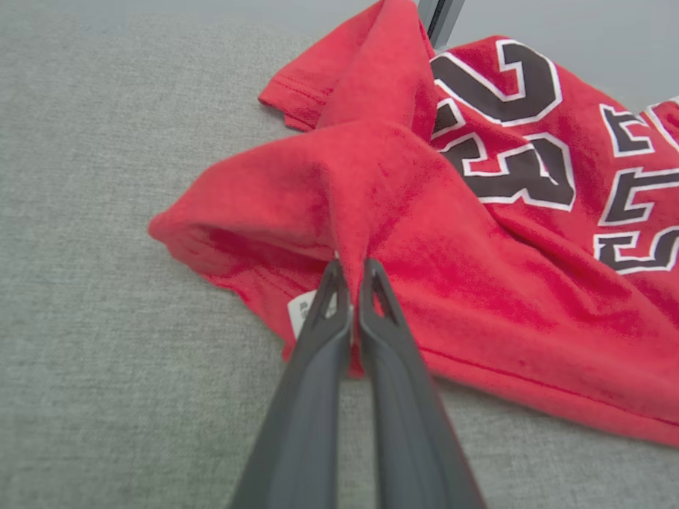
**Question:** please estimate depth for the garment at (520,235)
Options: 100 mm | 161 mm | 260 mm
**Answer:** 161 mm

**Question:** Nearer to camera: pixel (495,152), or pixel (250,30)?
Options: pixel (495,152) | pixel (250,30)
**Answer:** pixel (495,152)

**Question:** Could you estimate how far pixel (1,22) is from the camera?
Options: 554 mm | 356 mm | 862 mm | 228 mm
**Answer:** 228 mm

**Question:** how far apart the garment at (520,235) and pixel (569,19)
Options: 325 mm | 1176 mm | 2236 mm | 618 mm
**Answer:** 618 mm

